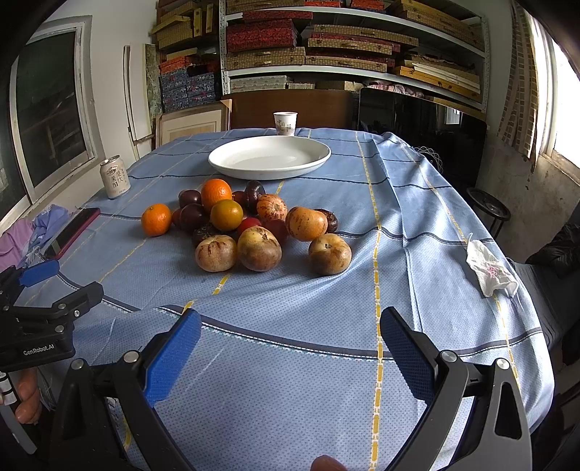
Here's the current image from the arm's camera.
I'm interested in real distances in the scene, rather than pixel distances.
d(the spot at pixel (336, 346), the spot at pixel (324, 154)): 39 centimetres
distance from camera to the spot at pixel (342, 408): 12 centimetres
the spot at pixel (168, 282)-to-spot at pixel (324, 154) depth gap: 24 centimetres
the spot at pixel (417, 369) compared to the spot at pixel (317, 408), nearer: The spot at pixel (417, 369)
